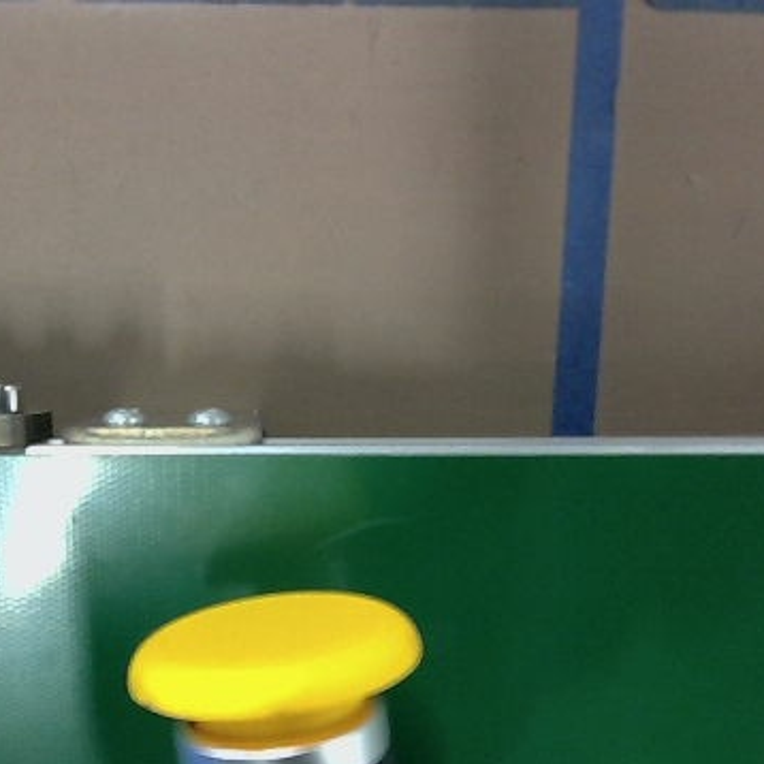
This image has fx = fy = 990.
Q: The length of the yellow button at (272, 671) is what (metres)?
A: around 0.042 m
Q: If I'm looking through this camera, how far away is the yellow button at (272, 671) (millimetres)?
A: 132 mm, roughly.
